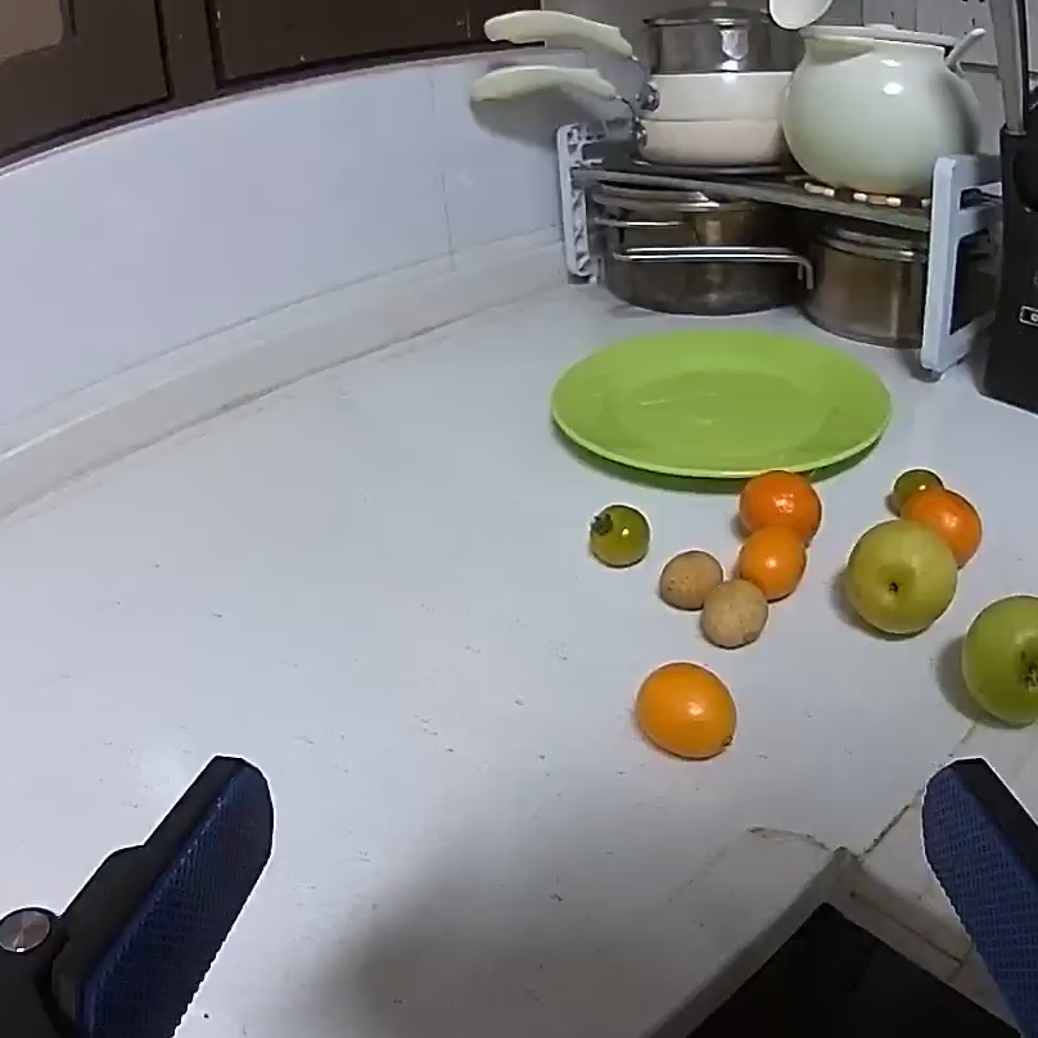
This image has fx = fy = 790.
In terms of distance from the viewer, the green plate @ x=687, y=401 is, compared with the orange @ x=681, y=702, farther.
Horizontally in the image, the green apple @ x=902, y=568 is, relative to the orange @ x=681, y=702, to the right.
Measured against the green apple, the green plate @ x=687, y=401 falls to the left in the image.
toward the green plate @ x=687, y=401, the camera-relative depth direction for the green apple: farther
